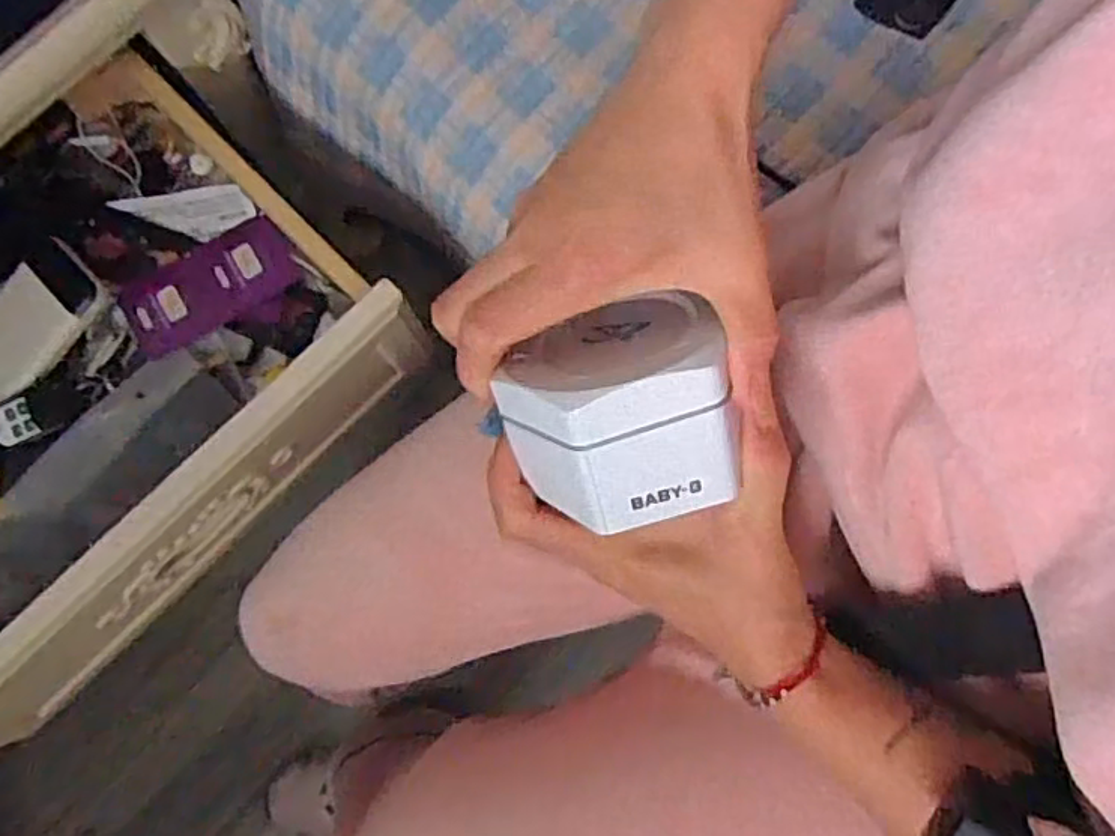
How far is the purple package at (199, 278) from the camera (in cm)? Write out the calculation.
Endpoints: (132, 330), (293, 250)
Actual span ≈ 12.6 cm
Apparent span = √((293 − 132)² + (330 − 250)²) = 180 px
Focal length ≈ 850 px
Distance = focal length × actual span / apparent span = 850 × 12.6 / 180 = 59.5 cm
